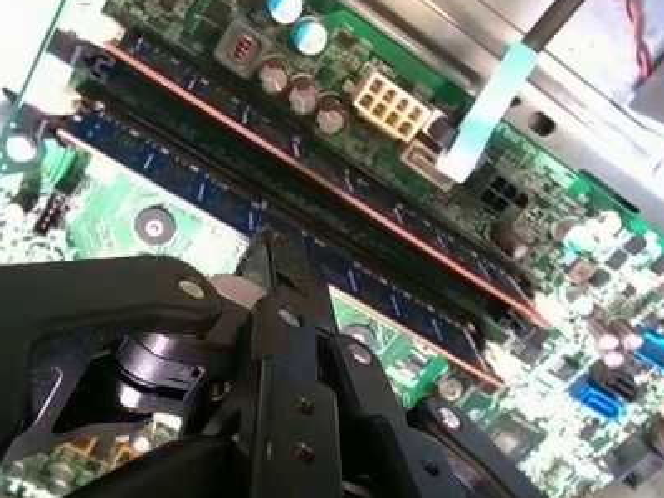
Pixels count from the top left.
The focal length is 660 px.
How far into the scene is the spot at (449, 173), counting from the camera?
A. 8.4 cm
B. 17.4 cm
B. 17.4 cm
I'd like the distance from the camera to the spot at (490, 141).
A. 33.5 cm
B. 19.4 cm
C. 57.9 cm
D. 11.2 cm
B. 19.4 cm
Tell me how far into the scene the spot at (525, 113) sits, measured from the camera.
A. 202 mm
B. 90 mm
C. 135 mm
A. 202 mm
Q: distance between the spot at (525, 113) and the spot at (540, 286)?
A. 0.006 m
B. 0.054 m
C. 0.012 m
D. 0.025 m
B. 0.054 m
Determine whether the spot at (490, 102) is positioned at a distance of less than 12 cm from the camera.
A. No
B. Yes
A. No
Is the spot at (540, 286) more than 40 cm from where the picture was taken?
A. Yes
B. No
B. No
